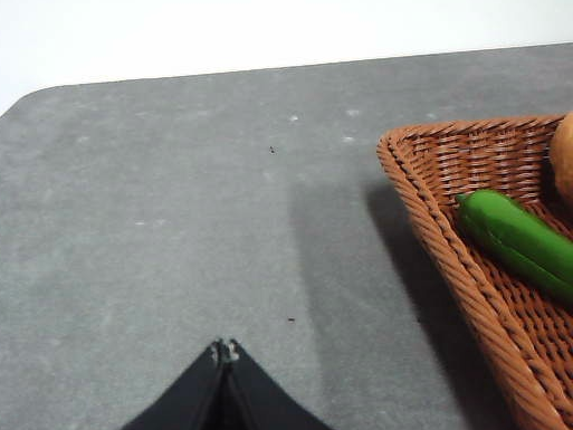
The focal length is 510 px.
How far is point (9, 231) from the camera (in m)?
0.418
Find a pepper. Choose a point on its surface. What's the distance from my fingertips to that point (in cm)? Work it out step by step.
Where the fingertips would meet: pixel (228, 376), depth ≈ 12.3 cm
Pepper: pixel (516, 241), depth ≈ 29.0 cm
Ahead = object depth − fingertip depth = 29.0 − 12.3 = 16.7 cm
Right of the fingertips ≈ 16.5 cm
Down from the fingertips ≈ -3.7 cm
Distance = √(ahead² + right² + down²) = √(16.7² + 16.5² + (-3.7)²) = 23.8 cm
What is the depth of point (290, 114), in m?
0.573
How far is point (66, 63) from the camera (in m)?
0.723
